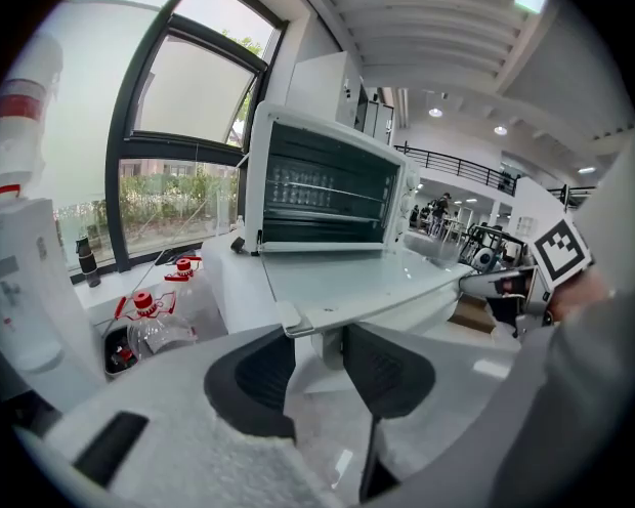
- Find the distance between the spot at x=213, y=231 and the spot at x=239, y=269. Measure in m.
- 1.201 m
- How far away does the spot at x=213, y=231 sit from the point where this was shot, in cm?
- 115.7 cm
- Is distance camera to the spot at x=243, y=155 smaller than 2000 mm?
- yes
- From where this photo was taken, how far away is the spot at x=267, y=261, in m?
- 0.277 m
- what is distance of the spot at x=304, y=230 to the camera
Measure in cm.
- 34.7 cm
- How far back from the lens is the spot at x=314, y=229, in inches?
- 14.2 in
